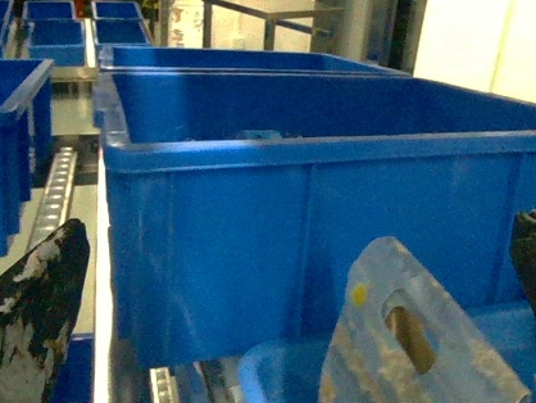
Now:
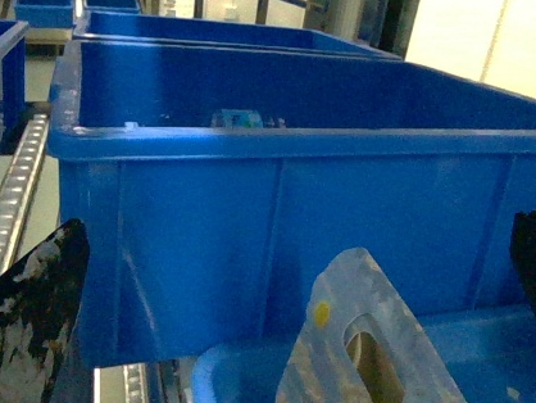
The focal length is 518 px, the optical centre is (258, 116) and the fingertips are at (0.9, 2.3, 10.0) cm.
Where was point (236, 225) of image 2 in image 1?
[273, 228]
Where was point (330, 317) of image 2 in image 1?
[366, 297]
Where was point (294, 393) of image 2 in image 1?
[337, 371]
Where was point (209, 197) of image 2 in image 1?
[248, 203]
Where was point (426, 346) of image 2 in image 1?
[455, 309]
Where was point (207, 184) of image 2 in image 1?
[246, 191]
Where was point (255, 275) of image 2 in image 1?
[292, 274]
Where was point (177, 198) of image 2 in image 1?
[220, 205]
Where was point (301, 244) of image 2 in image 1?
[332, 244]
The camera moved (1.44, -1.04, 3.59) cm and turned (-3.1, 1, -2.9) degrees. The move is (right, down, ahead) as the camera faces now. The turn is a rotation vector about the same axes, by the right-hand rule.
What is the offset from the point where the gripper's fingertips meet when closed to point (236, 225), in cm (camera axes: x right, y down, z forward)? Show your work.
Same point in image 1: (273, 228)
Lens distortion: small
Without the rotation = (273, 228) rotated by (3.1, -1, 2.9) degrees = (259, 199)
Shift in y = 199 - 225 = -26 px
Pixels from centre = 199 - 116 = 83 px
Depth = (focal length * move down - pixels from centre * move ahead) / shift = (518 * (-1.04) - 83 * 3.59) / (-26) = (-538.72 - 297.97) / (-26) = -836.69 / (-26) = 32.2 cm
Right of the camera = (x - centre x) * depth / focal length = (236 - 258) * 32.2 / 518 = -1.4 cm
Down from the camera = (y - centre y) * depth / focal length = (225 - 116) * 32.2 / 518 = 6.8 cm
From the fingertips = (right, down, depth) - fingertips = (-1.4, 6.8, 32.2) - (0.9, 2.3, 10.0) = (-2.3, 4.5, 22.2) cm
Between the fingers? no
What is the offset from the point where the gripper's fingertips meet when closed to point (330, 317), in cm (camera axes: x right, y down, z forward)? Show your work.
Same point in image 1: (366, 297)
Lens distortion: small
Without the rotation = (366, 297) rotated by (3.1, -1, 2.9) degrees = (346, 270)
Shift in y = 270 - 317 = -47 px
Pixels from centre = 270 - 116 = 154 px
Depth = (focal length * move down - pixels from centre * move ahead) / shift = (518 * (-1.04) - 154 * 3.59) / (-47) = (-538.72 - 552.86) / (-47) = -1091.58 / (-47) = 23.2 cm
Right of the camera = (x - centre x) * depth / focal length = (330 - 258) * 23.2 / 518 = 3.2 cm
Down from the camera = (y - centre y) * depth / focal length = (317 - 116) * 23.2 / 518 = 9.0 cm
From the fingertips = (right, down, depth) - fingertips = (3.2, 9.0, 23.2) - (0.9, 2.3, 10.0) = (2.3, 6.7, 13.2) cm
Between the fingers? no
